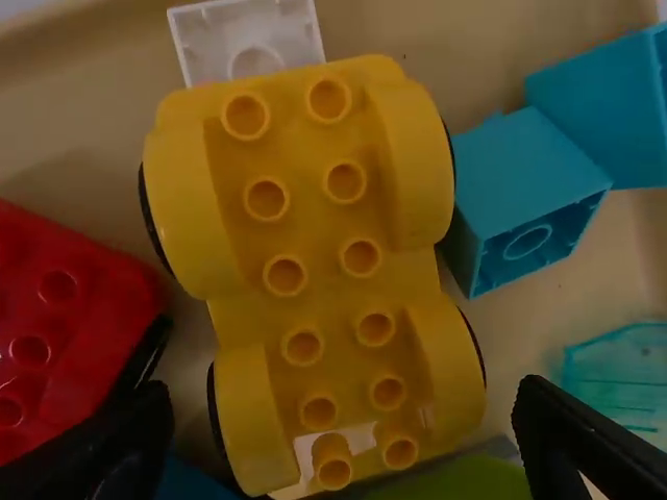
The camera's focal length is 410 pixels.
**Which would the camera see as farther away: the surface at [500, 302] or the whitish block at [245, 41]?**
Farther: the surface at [500, 302]

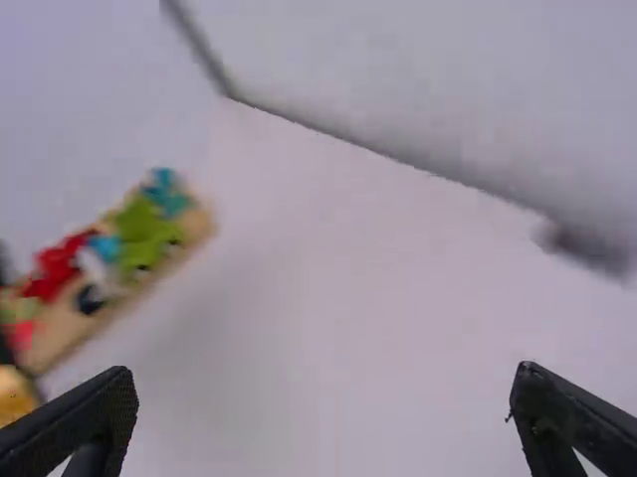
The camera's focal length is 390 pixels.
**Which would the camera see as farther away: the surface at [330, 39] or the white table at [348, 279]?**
Farther: the surface at [330, 39]

